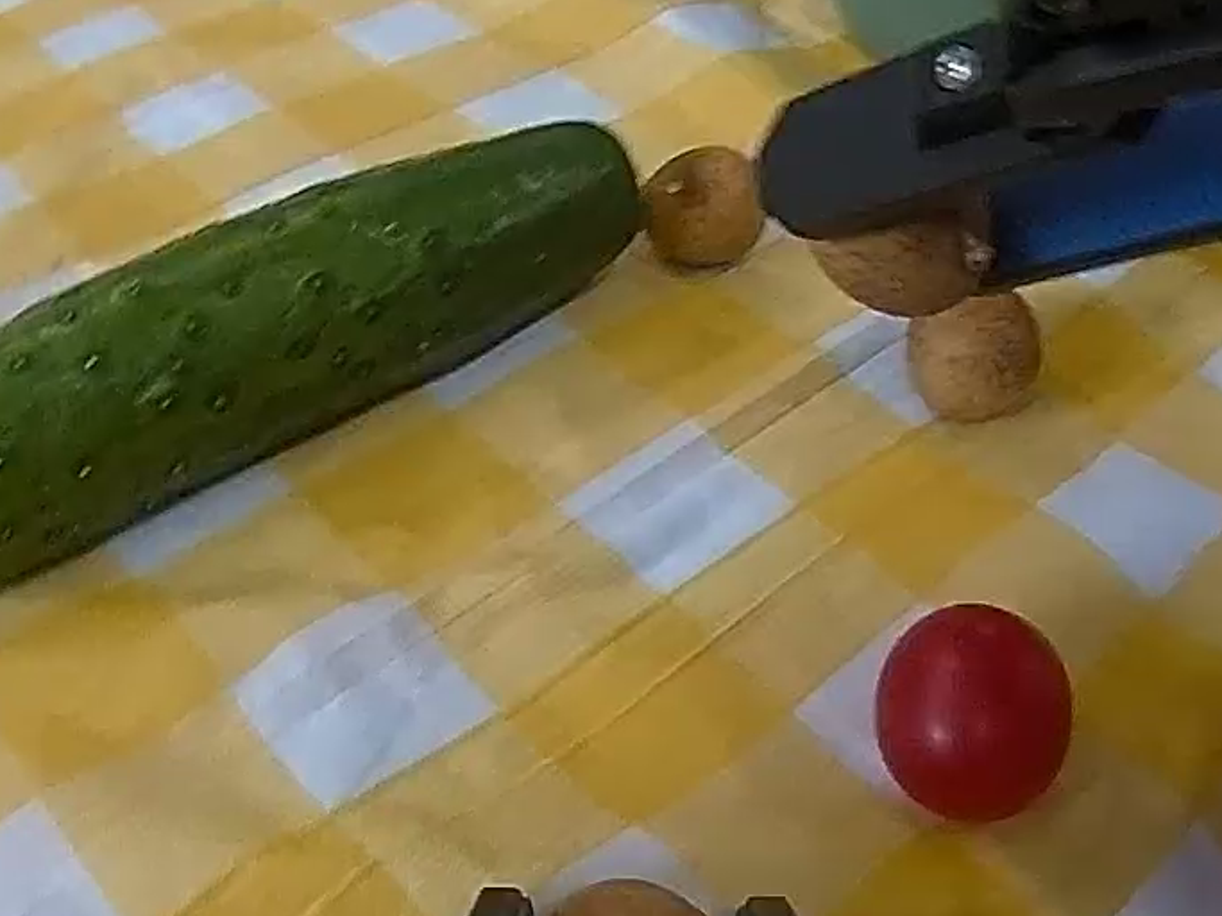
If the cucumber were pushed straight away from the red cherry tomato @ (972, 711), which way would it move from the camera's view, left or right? left
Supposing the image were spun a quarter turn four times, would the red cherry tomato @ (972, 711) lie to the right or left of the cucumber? right
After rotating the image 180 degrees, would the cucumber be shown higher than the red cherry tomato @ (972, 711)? no
